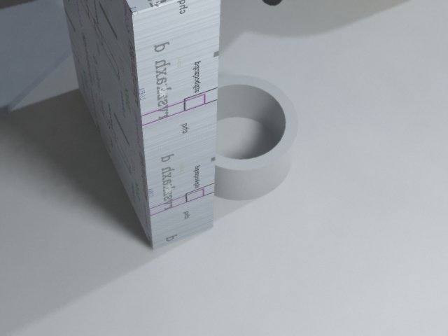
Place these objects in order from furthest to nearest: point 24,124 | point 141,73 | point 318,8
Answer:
1. point 318,8
2. point 24,124
3. point 141,73

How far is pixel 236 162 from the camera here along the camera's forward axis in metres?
0.713

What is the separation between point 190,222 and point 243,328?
94mm

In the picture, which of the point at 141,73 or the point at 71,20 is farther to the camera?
the point at 71,20

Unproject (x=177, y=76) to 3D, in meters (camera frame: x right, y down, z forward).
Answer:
(-0.029, -0.056, 0.547)

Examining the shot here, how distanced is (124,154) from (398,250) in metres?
0.237

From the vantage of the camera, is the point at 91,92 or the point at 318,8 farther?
the point at 318,8

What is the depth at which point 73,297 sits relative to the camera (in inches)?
27.52

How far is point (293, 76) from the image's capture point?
0.822 m

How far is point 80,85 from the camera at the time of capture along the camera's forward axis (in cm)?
78.9

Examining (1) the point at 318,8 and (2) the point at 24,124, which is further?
(1) the point at 318,8

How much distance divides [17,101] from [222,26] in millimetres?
206

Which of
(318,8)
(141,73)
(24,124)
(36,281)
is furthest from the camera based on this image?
(318,8)

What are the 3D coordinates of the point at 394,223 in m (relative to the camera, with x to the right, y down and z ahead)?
(0.142, 0.046, 0.742)

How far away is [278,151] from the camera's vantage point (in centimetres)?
72.0

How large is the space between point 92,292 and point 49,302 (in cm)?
3.4

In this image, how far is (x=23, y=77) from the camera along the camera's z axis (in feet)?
2.629

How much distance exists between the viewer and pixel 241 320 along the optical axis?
693mm

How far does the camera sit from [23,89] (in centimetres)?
79.4

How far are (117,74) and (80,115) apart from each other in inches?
8.16

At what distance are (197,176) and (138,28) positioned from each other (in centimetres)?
18.3

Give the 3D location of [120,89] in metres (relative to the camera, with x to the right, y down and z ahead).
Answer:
(-0.071, -0.053, 0.605)

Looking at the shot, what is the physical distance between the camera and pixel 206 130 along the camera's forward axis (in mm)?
610
